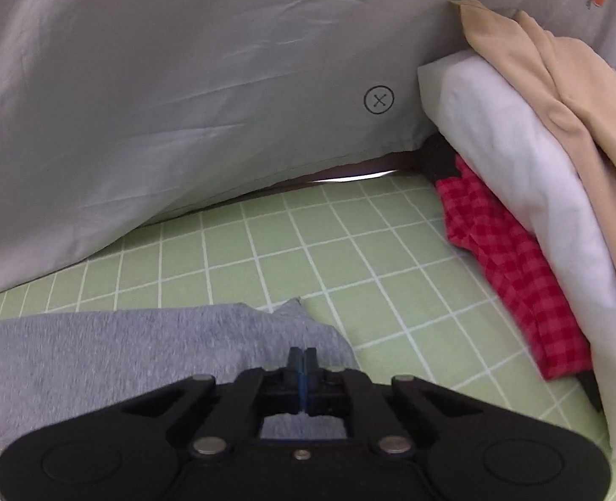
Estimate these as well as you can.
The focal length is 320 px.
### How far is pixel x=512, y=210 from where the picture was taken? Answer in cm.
The depth is 18.3 cm.

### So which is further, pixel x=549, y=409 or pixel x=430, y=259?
pixel x=430, y=259

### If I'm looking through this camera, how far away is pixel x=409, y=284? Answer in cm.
The camera is 21.0 cm from pixel x=409, y=284.

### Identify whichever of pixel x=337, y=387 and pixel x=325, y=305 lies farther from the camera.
Pixel x=325, y=305 is more distant.

